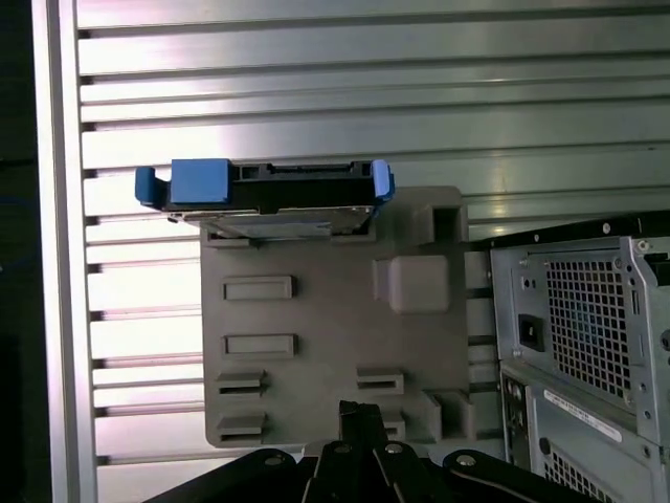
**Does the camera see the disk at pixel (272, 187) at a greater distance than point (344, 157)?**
No

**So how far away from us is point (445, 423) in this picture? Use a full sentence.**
From the viewpoint of this photo, point (445, 423) is 0.320 meters away.

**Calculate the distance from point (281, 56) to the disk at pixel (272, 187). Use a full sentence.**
The distance of point (281, 56) from the disk at pixel (272, 187) is about 0.211 meters.

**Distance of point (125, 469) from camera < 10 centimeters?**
No

